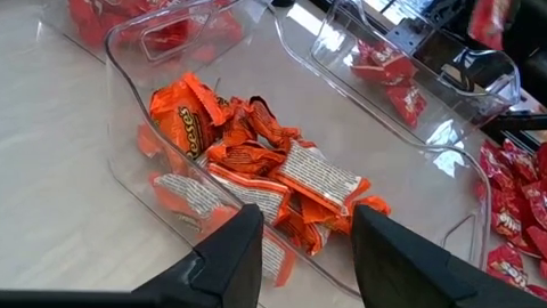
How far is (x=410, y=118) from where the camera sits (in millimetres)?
481

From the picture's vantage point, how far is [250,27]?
0.458 m

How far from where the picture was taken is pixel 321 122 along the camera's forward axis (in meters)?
0.429

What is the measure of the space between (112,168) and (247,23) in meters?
0.254

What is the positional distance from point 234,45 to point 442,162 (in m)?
0.306

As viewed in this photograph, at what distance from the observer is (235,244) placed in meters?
0.077

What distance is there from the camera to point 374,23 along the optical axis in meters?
0.650

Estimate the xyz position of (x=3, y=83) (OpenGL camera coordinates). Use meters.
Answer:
(-0.212, 0.055, -0.282)

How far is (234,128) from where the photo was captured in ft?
1.026

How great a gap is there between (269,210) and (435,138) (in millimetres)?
319

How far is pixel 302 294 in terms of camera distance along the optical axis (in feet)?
0.803

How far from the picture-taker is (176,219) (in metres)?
0.260

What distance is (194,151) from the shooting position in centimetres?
28.4

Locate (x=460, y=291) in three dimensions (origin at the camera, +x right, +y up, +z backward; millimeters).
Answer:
(30, -22, -60)

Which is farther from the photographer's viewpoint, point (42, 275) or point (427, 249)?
point (42, 275)

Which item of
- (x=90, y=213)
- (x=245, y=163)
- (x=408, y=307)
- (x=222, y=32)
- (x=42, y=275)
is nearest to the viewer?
(x=408, y=307)

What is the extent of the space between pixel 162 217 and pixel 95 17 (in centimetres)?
19.2

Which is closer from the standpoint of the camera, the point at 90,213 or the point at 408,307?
the point at 408,307

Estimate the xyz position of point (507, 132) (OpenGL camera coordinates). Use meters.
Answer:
(0.374, 0.034, -0.599)

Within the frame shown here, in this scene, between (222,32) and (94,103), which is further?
(222,32)

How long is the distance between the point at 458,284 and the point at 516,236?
1.512 ft

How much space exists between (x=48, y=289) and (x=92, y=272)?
2.5 cm

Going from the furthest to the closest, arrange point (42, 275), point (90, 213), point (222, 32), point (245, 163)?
point (222, 32), point (245, 163), point (90, 213), point (42, 275)
